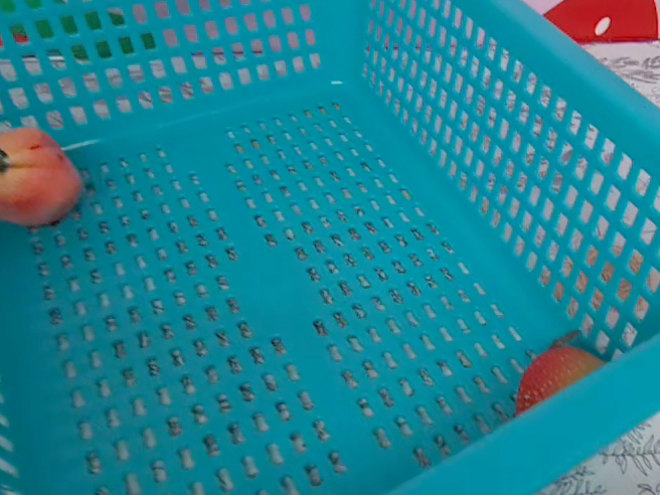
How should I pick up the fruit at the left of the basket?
Grip it gently around its sides

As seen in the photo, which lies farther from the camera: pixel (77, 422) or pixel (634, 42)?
pixel (634, 42)

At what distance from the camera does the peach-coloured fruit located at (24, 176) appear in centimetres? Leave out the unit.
35.5

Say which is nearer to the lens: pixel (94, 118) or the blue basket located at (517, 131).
blue basket located at (517, 131)

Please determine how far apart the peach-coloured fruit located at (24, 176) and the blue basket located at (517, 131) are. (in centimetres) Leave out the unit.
21.7

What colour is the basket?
Turquoise blue

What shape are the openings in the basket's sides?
They are small and roughly rectangular, with slightly rounded corners.

